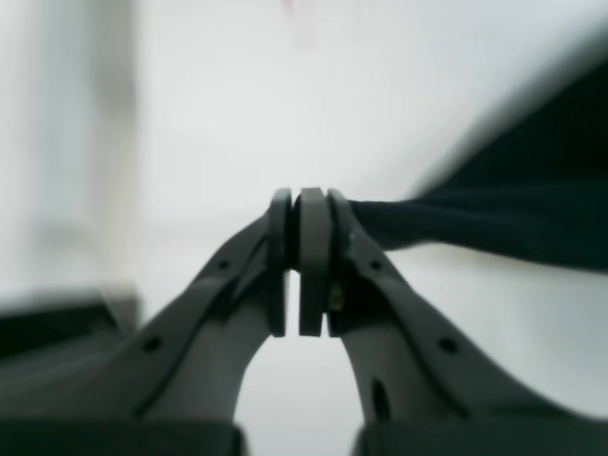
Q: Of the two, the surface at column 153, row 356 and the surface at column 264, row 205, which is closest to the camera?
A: the surface at column 153, row 356
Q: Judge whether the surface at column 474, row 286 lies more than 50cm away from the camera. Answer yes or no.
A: no
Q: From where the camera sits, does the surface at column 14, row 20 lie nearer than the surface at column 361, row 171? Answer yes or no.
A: no
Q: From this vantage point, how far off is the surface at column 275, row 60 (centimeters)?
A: 32.0cm
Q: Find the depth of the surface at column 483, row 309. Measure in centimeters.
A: 24.3cm
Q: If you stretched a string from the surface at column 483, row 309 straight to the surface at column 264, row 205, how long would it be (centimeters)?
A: 19.3cm
